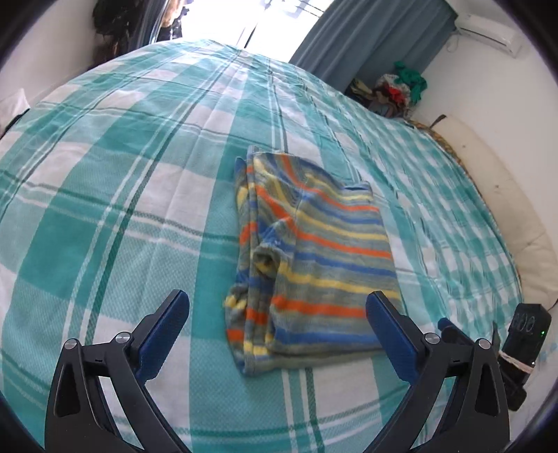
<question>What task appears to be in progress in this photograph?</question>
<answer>The task appears to be folding or handling a piece of clothing with a gripper.</answer>
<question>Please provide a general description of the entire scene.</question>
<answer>A folded garment with blue-grey, orange and yellow stripes lies on a teal plaid cover that fills most of the view. Black gripper parts are visible along the lower edge, and pale walls and a red and green bundle appear in the background.</answer>
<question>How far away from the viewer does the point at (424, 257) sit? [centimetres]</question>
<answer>It's roughly 37.1 centimeters from the lens.</answer>
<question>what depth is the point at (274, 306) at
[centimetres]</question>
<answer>Close to 15.4 centimeters.</answer>
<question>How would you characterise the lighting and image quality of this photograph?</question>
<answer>The scene is brightly lit and mostly clear, with noticeable wide-angle distortion.</answer>
